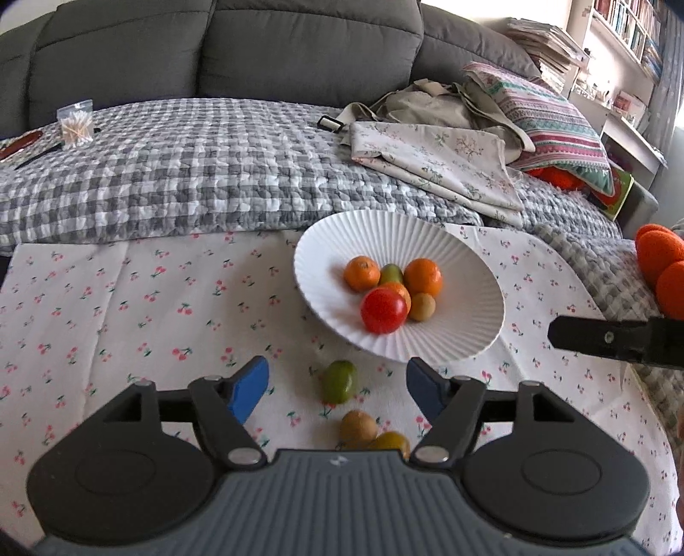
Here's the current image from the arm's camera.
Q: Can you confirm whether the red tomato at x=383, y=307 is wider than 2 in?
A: no
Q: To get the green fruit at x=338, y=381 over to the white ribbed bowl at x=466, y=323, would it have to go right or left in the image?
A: right
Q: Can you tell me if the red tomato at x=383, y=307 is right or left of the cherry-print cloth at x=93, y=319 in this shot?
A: right
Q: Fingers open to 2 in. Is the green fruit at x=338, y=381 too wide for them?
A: no
